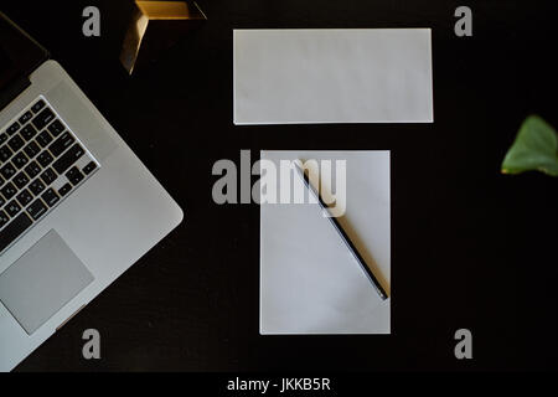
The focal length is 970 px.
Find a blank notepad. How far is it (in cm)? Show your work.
Location: (332, 76)
Edge pixels: (233, 78), (429, 73)
Span in pixels = √((429 - 233)² + (78 - 73)²) = 196 px
Physical span ≈ 21.8 cm
Depth = focal length × physical span / span in pixels = 970 × 21.8 / 196 = 107.9 cm
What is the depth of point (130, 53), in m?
1.07
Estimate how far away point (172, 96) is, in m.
1.08
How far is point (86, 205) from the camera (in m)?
1.07
